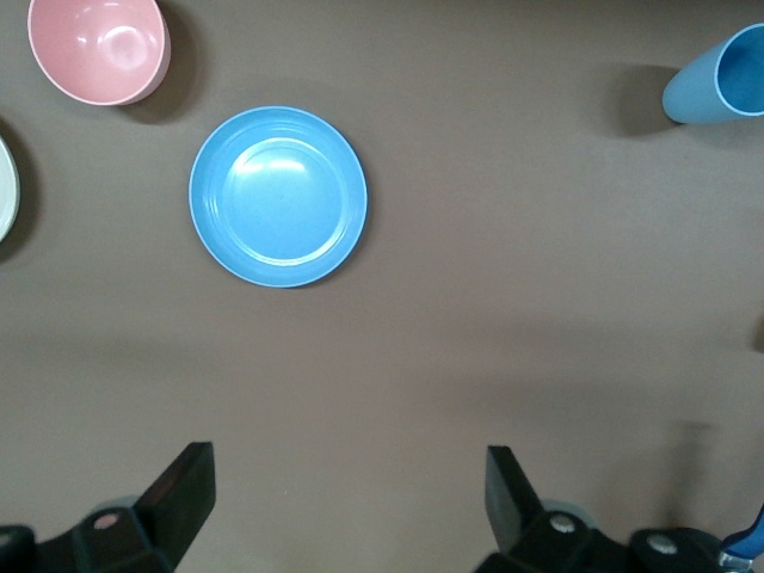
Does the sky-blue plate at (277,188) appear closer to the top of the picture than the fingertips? Yes
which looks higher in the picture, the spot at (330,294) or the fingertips The spot at (330,294)
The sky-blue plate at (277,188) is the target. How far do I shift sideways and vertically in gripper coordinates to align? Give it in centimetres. Left 10.9 centimetres / up 13.1 centimetres
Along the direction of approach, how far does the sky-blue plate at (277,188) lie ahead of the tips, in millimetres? 383 millimetres
